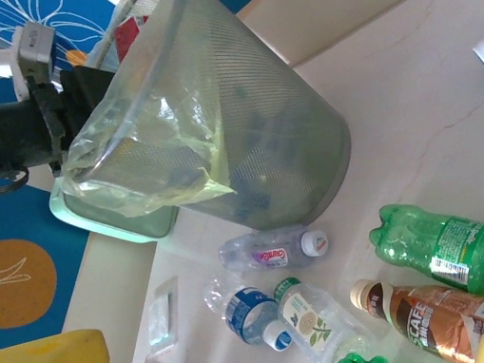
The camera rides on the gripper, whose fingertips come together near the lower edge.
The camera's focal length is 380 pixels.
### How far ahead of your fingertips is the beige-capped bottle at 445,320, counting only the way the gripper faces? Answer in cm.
approx. 15.7 centimeters

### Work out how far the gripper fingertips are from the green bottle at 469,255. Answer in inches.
approx. 9.9 inches

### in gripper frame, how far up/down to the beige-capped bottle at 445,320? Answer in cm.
13.3 centimeters down

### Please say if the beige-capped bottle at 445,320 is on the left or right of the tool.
right

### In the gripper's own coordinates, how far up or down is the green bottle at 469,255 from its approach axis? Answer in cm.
9.0 centimeters down

